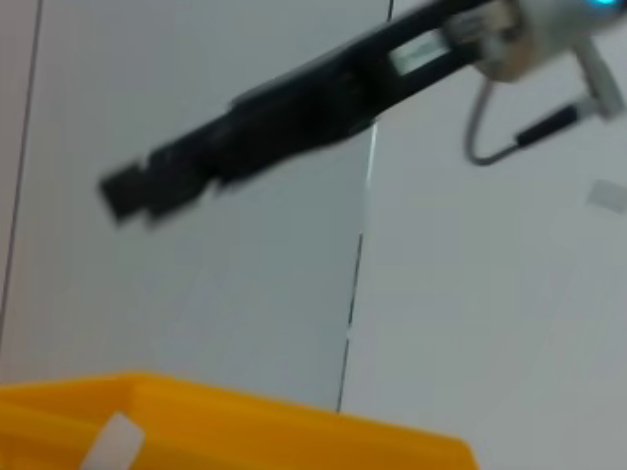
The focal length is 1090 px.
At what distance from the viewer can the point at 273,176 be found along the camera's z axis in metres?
0.796

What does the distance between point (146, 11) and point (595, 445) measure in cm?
46.9

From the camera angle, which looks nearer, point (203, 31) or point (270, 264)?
point (203, 31)

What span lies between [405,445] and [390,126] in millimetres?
465

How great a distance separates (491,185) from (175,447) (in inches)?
21.02

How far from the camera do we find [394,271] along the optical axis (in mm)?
914

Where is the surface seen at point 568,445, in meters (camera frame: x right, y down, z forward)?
(0.195, 0.162, 0.849)

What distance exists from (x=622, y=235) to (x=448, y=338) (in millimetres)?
158

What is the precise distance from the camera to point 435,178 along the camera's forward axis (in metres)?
0.904

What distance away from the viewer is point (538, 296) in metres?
0.865

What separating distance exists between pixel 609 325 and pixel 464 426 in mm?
141

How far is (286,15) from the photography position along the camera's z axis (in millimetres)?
790

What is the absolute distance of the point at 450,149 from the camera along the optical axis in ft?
2.955

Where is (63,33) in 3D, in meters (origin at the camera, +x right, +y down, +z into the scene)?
(-0.135, -0.110, 0.592)

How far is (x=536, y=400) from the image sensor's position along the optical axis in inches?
33.89

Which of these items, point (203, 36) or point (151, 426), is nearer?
point (151, 426)

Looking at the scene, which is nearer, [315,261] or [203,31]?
[203,31]

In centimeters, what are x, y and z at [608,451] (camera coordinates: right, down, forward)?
(22.1, 16.3, 83.6)

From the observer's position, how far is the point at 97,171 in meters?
0.627

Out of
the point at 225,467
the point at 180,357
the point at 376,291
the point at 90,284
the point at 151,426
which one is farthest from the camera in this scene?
the point at 376,291

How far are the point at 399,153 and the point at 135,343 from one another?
0.331m

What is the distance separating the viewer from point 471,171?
0.892 meters

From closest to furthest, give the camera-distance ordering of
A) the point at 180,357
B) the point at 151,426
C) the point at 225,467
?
the point at 225,467, the point at 151,426, the point at 180,357
